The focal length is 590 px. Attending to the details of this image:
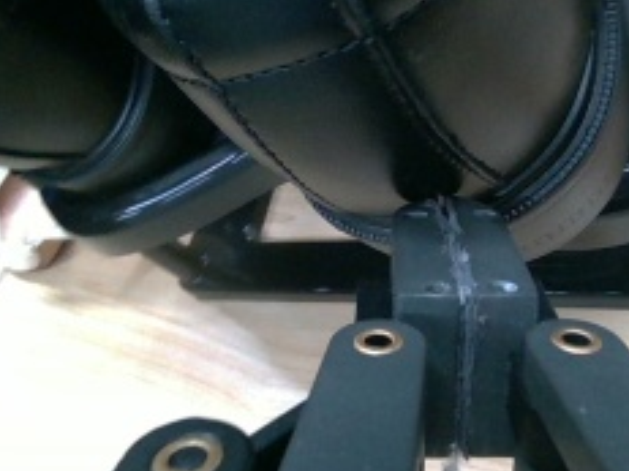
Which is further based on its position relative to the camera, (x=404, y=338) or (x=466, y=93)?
(x=466, y=93)

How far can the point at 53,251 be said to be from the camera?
42.3 centimetres

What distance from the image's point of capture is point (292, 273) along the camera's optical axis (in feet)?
0.989

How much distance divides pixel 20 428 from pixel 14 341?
0.063 metres

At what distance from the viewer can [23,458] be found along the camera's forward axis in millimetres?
349

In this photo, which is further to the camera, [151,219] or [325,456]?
[151,219]

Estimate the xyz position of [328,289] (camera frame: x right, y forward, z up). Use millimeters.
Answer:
(8, 287, -26)

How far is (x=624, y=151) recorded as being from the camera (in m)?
0.126

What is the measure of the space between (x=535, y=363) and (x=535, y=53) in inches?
2.60

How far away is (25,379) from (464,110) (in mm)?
363

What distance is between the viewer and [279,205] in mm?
340

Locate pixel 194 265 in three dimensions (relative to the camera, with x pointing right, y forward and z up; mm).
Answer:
(-63, 333, -16)

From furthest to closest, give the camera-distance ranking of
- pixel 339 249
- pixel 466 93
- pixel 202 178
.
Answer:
pixel 339 249 > pixel 202 178 > pixel 466 93

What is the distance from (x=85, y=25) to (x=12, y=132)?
0.039 meters

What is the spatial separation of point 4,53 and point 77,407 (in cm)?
23.1

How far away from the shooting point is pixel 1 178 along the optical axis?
1.400ft

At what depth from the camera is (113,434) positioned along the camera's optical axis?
0.325 metres

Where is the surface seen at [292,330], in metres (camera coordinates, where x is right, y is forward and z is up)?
(-0.010, 0.298, -0.047)

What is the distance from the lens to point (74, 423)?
34.2cm

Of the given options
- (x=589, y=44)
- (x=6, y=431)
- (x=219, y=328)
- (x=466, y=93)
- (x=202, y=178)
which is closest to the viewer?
(x=466, y=93)

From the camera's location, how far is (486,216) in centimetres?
10.6

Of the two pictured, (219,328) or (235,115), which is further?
(219,328)
